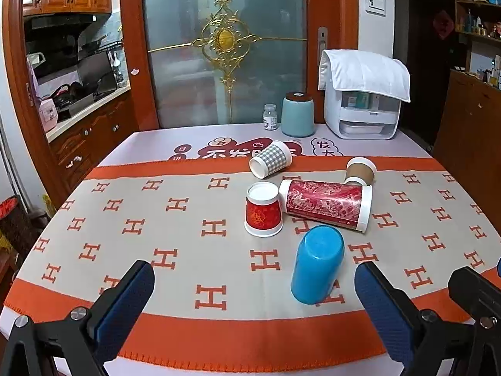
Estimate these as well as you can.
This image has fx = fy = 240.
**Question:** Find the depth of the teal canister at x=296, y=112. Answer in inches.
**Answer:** Its depth is about 28.4 inches.

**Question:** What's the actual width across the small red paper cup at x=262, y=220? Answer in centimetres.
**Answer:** About 5.9 centimetres.

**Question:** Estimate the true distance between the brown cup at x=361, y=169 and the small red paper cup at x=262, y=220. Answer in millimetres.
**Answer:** Close to 257 millimetres.

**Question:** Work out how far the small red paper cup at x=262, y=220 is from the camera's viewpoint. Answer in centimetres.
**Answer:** Its depth is about 40.7 centimetres.

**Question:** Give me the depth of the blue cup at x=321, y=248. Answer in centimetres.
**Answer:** It's roughly 27.3 centimetres from the lens.

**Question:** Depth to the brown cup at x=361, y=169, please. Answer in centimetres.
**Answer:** Somewhere near 48.5 centimetres.

